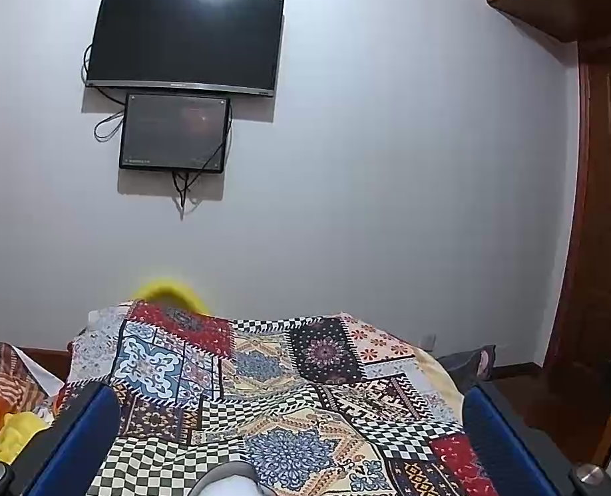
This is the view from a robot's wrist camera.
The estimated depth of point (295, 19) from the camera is 151 cm.
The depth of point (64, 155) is 137 cm.
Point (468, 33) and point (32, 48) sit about 198 cm from each other.
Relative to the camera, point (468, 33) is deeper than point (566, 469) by 165 cm.
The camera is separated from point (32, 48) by 125 cm.
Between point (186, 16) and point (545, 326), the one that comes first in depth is point (186, 16).
